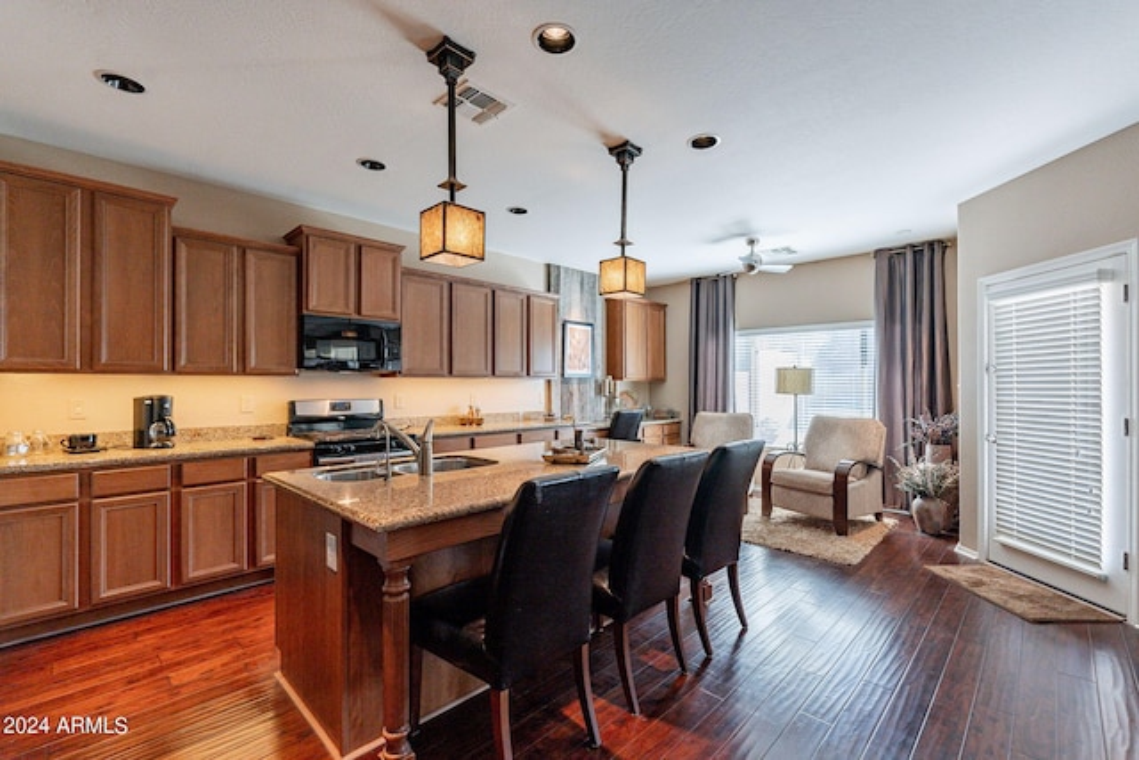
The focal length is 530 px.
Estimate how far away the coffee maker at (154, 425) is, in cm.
329.9
